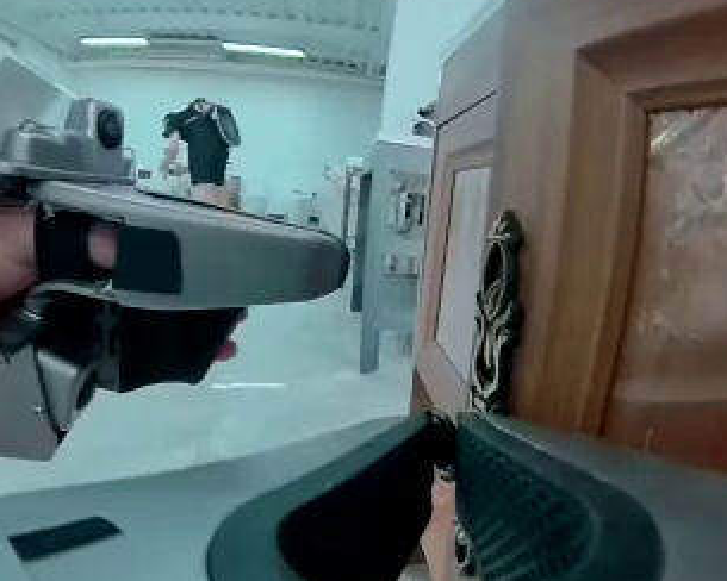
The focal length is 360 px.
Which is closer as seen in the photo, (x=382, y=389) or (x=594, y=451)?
(x=594, y=451)

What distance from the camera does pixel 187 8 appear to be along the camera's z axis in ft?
13.885

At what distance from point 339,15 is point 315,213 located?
11.037 ft

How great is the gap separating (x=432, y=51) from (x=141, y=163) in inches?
222.38

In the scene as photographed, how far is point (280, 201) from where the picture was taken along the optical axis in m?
6.461

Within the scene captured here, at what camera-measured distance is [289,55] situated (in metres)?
5.338

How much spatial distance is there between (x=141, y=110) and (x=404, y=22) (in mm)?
5464

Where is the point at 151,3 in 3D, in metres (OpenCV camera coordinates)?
(-3.315, -3.895, 4.040)

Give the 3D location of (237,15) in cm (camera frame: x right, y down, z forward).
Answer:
(-206.8, -390.4, 440.5)

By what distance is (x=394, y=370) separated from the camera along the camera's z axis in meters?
1.342

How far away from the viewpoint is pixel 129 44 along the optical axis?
4.863 metres

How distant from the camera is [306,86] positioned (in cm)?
577.6

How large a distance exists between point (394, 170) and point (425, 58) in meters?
2.594

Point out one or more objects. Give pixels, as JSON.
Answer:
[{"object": "ornate handle", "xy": [494, 298]}]

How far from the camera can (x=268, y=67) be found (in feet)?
18.459

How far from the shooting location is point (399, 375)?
4.345 feet
